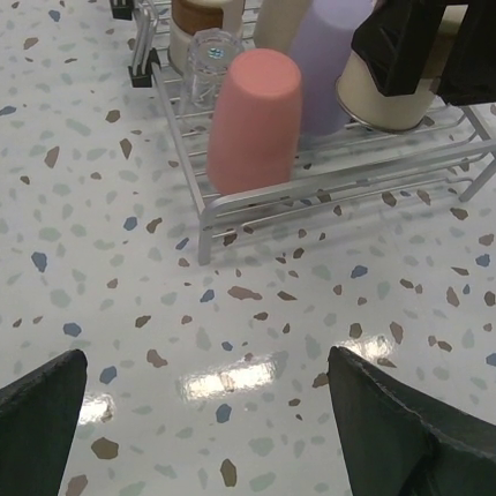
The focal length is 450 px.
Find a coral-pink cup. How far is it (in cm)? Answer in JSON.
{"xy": [255, 132], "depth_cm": 33.0}
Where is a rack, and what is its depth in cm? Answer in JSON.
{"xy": [452, 150], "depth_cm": 38.1}
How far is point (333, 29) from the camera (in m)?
0.350
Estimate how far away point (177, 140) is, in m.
0.392
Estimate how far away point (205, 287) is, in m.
0.411
